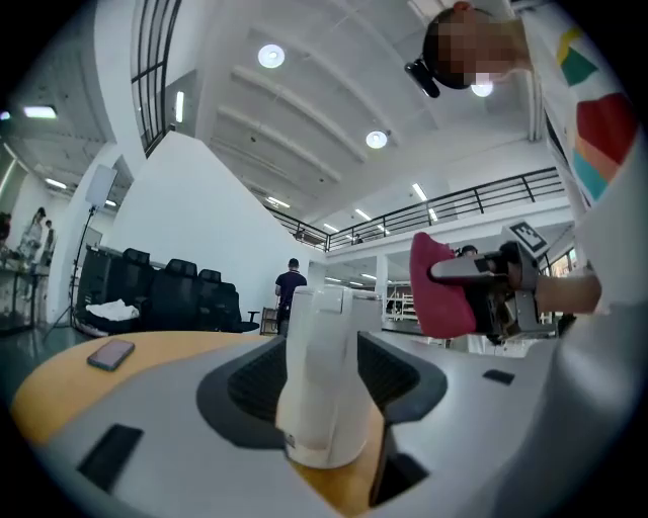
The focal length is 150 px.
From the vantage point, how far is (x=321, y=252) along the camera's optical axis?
6.344 meters

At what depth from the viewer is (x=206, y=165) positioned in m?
2.443

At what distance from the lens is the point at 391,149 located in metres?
4.974

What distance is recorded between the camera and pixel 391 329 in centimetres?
146.0

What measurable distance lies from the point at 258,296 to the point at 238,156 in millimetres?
6385

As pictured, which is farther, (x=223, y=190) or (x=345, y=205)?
(x=345, y=205)

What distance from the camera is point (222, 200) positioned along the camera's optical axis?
267.7cm

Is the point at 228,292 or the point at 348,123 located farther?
the point at 348,123

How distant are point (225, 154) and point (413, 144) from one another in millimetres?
7766

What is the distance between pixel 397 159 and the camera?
491.1 centimetres

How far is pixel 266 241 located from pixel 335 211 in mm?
4807

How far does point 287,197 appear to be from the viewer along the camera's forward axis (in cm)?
819.0

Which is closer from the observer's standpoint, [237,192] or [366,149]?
[237,192]

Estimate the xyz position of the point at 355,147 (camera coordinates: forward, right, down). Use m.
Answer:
(5.043, 1.204, -4.286)

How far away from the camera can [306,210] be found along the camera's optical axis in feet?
28.713

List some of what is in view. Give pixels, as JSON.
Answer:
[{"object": "handle", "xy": [322, 375]}]

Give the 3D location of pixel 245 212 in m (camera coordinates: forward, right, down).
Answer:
(3.041, -1.713, -0.999)

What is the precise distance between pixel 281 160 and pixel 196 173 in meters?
4.461
